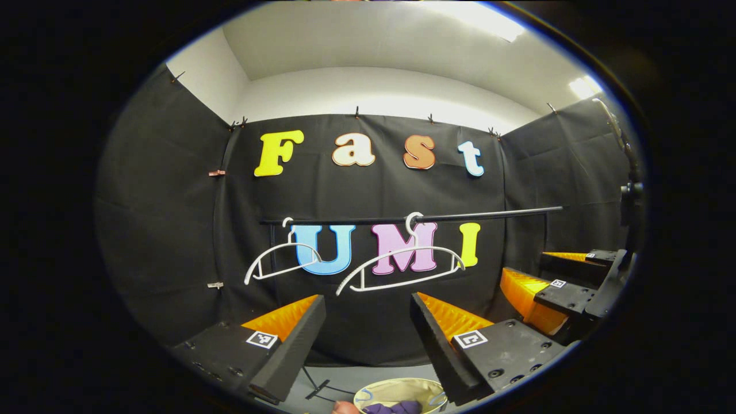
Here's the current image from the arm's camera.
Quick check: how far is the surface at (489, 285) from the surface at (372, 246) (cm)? Around 88.3 centimeters
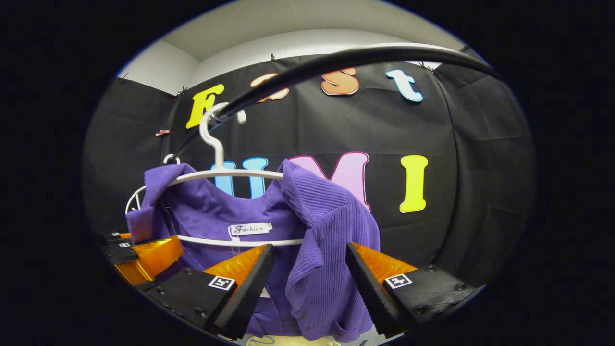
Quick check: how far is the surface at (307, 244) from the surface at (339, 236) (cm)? Around 3.7 centimeters
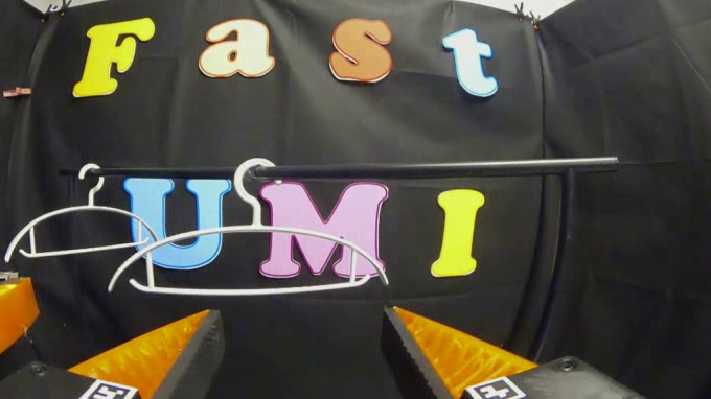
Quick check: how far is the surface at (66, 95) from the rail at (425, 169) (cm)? Around 111.6 centimeters
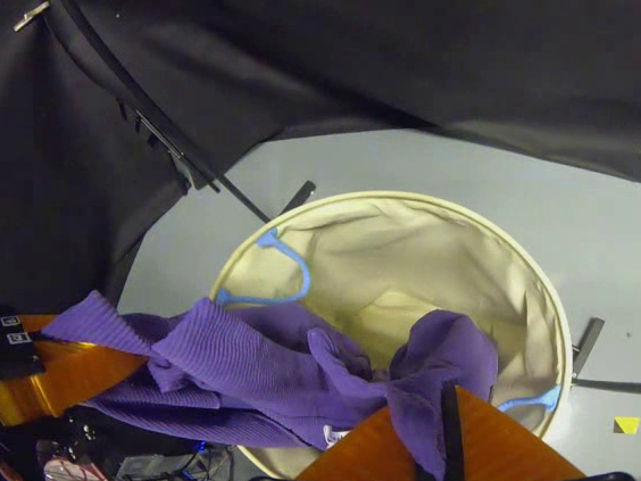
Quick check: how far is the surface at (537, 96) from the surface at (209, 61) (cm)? Around 74.6 centimeters
